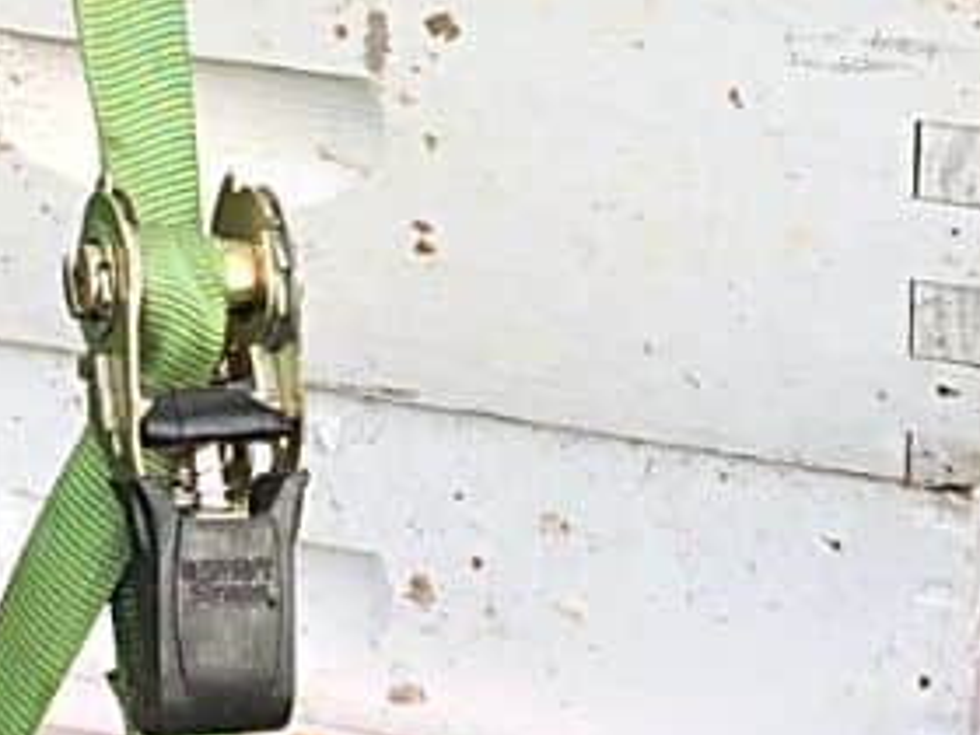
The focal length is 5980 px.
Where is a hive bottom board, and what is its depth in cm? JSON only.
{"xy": [397, 512], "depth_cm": 167.3}
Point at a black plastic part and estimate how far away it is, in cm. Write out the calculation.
Pixel: (208, 610)
Edge pixels: (197, 733), (274, 418)
Apparent size = sqrt((274 - 197)**2 + (733 - 418)**2) = 324 px
True size ~ 7.4 cm
Distance from the camera = focal length * true size / apparent size = 5980 * 7.4 / 324 = 136.6 cm
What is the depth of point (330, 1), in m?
1.610
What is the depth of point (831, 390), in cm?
161.4
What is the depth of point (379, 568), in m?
1.686
